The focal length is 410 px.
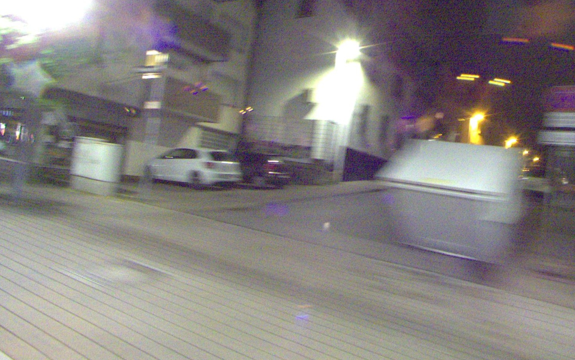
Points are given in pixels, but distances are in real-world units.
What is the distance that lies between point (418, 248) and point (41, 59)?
8693 millimetres

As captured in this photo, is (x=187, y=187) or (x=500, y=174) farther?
(x=187, y=187)

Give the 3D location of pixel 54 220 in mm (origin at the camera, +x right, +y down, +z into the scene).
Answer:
(-4133, 692, 7806)

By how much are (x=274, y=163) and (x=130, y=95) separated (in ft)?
20.4

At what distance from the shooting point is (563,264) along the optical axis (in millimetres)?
6461

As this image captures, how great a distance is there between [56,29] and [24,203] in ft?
13.3

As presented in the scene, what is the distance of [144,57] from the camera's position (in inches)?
679

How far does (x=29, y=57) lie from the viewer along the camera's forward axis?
10.7 metres

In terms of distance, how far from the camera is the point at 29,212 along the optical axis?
27.4 feet

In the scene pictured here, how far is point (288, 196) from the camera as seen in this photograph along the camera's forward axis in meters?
14.6

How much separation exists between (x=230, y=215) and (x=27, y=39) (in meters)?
6.08

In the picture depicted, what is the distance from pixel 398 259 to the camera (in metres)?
7.10

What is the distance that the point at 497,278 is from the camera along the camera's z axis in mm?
6362

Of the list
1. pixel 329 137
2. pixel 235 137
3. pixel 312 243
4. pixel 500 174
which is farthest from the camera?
pixel 235 137

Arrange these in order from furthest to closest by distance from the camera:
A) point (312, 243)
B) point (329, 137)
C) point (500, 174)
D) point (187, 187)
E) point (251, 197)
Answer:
point (329, 137)
point (187, 187)
point (251, 197)
point (312, 243)
point (500, 174)

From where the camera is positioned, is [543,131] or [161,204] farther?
[161,204]

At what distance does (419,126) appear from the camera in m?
28.4

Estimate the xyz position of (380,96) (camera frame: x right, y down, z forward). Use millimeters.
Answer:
(5138, -4415, 22293)

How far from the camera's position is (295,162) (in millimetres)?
19870

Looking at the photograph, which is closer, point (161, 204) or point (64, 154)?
point (161, 204)

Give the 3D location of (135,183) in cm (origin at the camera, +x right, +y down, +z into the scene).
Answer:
(-548, 12, 1555)

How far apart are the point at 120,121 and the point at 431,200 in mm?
13933

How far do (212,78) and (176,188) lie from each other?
7.40 meters
